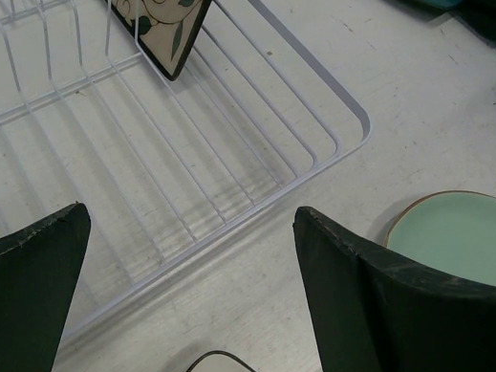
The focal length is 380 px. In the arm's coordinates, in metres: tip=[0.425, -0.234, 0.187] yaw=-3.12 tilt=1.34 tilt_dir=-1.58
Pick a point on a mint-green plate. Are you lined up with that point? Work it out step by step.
Mint-green plate: pixel (460, 232)
Spot straight below the gripper: (166, 283)
Gap right in the picture ≈ 0.270 m
Gap up in the picture ≈ 0.051 m
Picture right, in the arm's axes = (cos(yaw), sin(yaw)) = (cos(-3.12), sin(-3.12)) = (-1.000, -0.022)
Picture up, in the arm's axes = (-sin(yaw), cos(yaw)) = (0.022, -1.000)
Move = gap right · picture right + gap up · picture up = 0.270 · (-1.000, -0.022) + 0.051 · (0.022, -1.000) = (-0.269, -0.057) m
Target = tip + move = (0.425, -0.234) + (-0.269, -0.057) = (0.156, -0.291) m
Length of the move = √((-0.269)² + (-0.057)²) = 0.275 m
Lined up (within 0.02 m)? 0.275 ≥ 0.02, so no
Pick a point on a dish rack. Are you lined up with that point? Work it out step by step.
Dish rack: pixel (39, 111)
Spot straight below the gripper: (166, 283)
Gap right in the picture ≈ -0.127 m
Gap up in the picture ≈ 0.150 m
Picture right, in the arm's axes = (cos(yaw), sin(yaw)) = (cos(-3.12), sin(-3.12)) = (-1.000, -0.022)
Picture up, in the arm's axes = (-sin(yaw), cos(yaw)) = (0.022, -1.000)
Move = gap right · picture right + gap up · picture up = -0.127 · (-1.000, -0.022) + 0.150 · (0.022, -1.000) = (0.130, -0.147) m
Target = tip + move = (0.425, -0.234) + (0.130, -0.147) = (0.555, -0.381) m
Length of the move = √(0.130² + (-0.147)²) = 0.196 m
Lined up (within 0.02 m)? 0.196 ≥ 0.02, so no
